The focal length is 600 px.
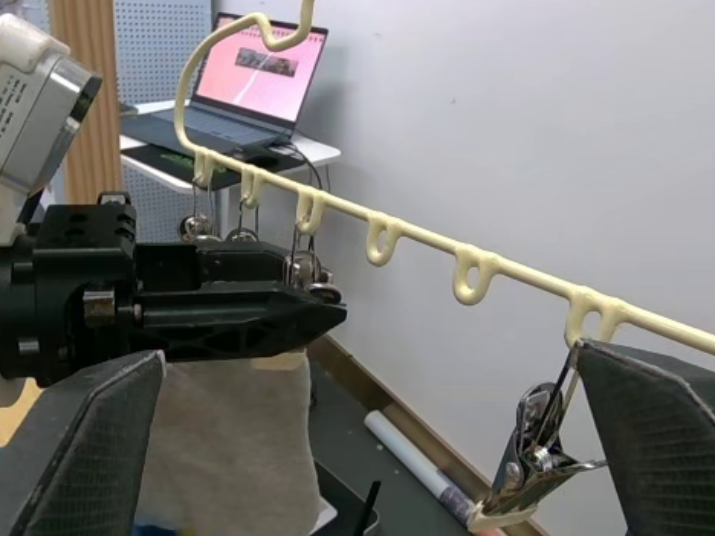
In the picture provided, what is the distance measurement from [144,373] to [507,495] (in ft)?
0.40

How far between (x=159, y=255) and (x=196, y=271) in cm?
1.3

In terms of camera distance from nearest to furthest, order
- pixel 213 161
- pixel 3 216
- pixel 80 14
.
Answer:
1. pixel 3 216
2. pixel 213 161
3. pixel 80 14

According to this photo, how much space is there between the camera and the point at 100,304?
0.17 meters

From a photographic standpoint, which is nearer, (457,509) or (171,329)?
(171,329)

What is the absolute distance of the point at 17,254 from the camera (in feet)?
0.56

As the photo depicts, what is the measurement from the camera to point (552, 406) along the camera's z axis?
165 millimetres

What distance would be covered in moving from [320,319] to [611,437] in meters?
0.11

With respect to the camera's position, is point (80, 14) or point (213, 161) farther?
point (80, 14)

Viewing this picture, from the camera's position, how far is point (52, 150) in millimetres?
162

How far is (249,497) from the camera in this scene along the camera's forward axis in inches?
11.98

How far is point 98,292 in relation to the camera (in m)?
0.17

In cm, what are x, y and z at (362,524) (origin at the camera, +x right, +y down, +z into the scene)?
(0.9, 41.1, 93.6)

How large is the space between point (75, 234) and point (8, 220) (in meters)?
0.02

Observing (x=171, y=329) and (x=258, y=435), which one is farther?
(x=258, y=435)

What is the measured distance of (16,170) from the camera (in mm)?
160

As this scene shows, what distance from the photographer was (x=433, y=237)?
0.19m

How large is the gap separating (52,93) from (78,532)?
0.13 m

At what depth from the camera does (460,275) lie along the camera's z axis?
0.17m

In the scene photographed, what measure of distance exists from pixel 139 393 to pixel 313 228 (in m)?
0.13

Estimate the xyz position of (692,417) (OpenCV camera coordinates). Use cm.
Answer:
(4.2, 1.9, 7.6)

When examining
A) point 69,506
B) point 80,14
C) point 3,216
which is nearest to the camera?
point 69,506

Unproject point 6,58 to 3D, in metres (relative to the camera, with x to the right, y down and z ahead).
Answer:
(-0.091, -0.054, 0.151)
